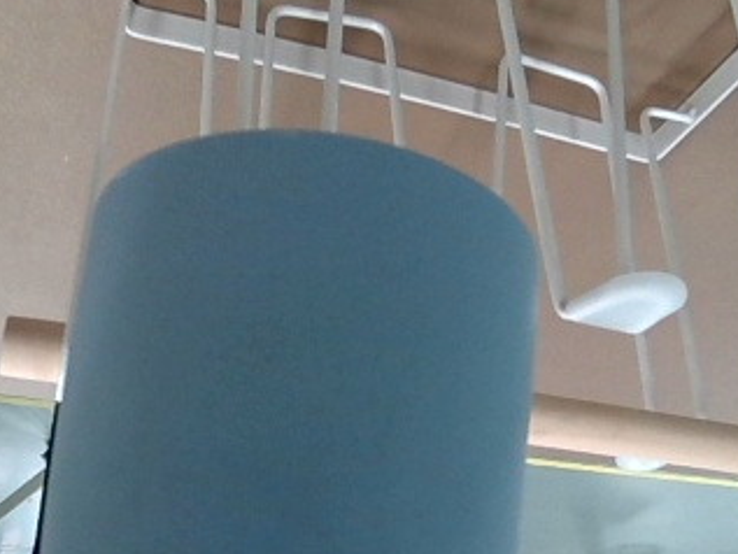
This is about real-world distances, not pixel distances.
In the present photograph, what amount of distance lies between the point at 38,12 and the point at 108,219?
0.252 metres

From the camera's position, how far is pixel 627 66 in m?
0.370

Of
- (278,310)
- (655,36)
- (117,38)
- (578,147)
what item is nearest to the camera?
(278,310)

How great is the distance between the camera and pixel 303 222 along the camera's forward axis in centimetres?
10.7

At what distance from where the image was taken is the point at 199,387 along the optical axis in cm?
10.3

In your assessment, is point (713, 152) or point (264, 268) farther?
point (713, 152)

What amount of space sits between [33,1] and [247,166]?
26.4 centimetres

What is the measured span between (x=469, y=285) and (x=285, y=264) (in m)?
0.024

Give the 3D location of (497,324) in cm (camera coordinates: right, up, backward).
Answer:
(1.6, -0.6, -11.6)

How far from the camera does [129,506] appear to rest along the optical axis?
0.103 m

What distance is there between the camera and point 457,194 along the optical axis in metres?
0.114

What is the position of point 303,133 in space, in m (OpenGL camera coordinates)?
(-0.008, 0.016, -0.106)

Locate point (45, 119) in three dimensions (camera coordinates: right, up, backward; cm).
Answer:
(-13.9, 6.7, -39.1)

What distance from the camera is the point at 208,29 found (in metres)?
0.337

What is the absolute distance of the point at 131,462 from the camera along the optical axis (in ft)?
0.342

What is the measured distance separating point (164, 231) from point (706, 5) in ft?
0.948

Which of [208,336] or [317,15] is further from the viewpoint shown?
[317,15]

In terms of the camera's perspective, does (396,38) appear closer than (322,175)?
No

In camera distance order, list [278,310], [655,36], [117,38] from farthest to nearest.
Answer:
[655,36]
[117,38]
[278,310]

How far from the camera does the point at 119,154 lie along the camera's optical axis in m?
0.411

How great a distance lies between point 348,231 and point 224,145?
0.018 m

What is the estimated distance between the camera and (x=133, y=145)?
40.6cm

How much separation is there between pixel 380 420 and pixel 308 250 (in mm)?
22
